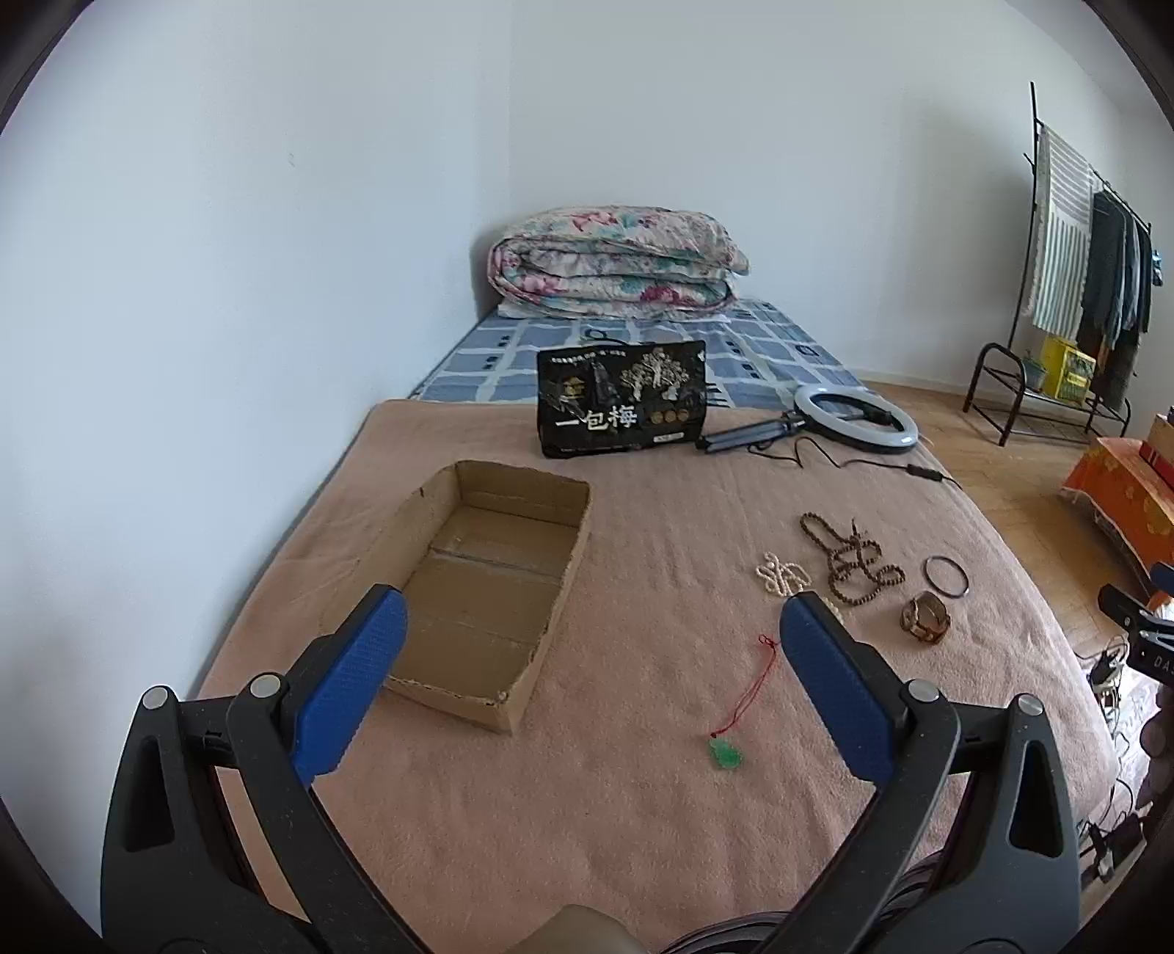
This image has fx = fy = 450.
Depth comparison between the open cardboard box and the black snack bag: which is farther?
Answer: the black snack bag
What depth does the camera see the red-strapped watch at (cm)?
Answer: around 35.0 centimeters
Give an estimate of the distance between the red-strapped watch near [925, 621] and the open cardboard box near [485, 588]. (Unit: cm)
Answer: around 45.3 centimeters
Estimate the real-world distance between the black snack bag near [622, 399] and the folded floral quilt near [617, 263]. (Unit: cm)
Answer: around 75.5 centimeters
